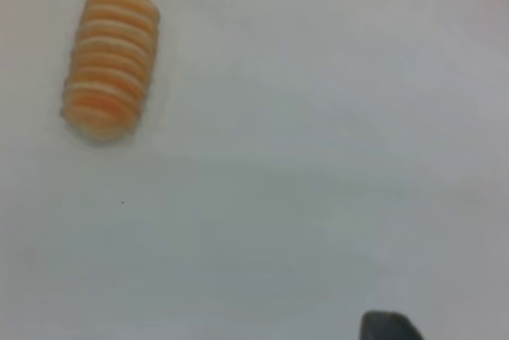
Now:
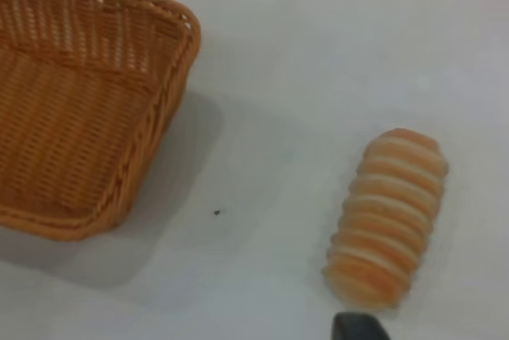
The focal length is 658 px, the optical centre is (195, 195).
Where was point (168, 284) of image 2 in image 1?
out of view
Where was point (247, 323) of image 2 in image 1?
out of view
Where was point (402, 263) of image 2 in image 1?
[131, 91]
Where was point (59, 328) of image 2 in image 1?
out of view
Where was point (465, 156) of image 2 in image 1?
[174, 7]
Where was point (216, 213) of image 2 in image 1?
out of view
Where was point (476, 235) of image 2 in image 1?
[192, 68]
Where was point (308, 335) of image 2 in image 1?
[59, 173]
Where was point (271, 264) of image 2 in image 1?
[14, 120]
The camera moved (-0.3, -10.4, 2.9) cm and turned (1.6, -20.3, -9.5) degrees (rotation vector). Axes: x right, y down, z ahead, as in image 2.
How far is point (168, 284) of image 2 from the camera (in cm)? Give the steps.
Match in image 1: out of view, so can't triangulate
Depth by eye: about 51.0 cm
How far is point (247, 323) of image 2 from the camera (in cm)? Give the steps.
Match in image 1: out of view, so can't triangulate
Depth by eye: about 48.2 cm
